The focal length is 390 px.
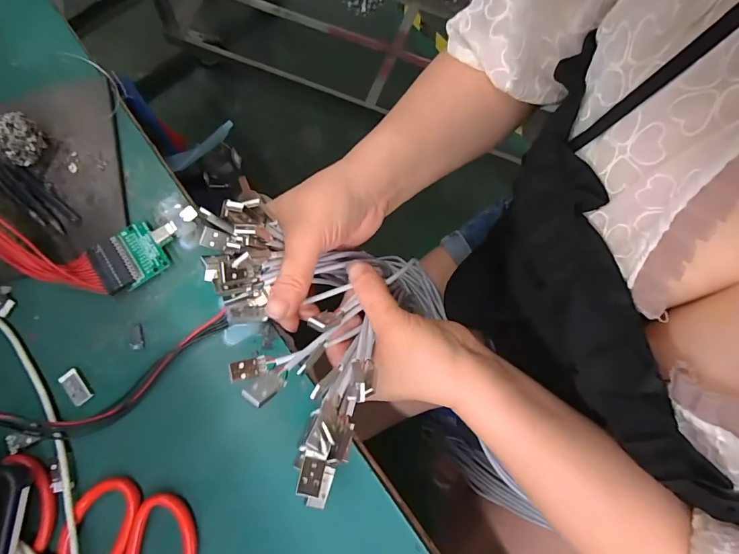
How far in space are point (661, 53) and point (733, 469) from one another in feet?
0.603

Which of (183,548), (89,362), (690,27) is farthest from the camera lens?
(89,362)

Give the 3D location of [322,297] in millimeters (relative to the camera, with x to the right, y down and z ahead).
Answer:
(-30, 13, 255)

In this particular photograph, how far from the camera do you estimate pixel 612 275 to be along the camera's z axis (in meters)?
0.199

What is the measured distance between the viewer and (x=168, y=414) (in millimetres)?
243

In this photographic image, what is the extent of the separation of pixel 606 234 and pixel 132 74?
63.04 inches

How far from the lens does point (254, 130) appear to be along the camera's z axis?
1176 millimetres

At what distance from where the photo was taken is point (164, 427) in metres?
0.241

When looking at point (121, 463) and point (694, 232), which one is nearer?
point (694, 232)

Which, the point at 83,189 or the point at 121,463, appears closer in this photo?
the point at 121,463

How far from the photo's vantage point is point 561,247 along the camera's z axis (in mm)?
223

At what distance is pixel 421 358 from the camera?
0.778 feet

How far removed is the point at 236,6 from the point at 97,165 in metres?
1.093

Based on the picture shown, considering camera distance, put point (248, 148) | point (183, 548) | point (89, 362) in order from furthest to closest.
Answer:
point (248, 148) → point (89, 362) → point (183, 548)

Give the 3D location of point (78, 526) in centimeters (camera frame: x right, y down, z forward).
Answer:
(-17.1, 14.6, 23.0)

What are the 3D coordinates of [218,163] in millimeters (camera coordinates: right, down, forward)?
(-334, -251, 866)

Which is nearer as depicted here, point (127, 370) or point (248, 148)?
point (127, 370)

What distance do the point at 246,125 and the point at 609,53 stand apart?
3.752ft

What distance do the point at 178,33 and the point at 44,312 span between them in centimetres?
110.1

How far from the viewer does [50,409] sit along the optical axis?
238 millimetres

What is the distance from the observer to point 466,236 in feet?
1.542

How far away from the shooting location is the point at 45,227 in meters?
0.260

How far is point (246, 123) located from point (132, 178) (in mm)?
995
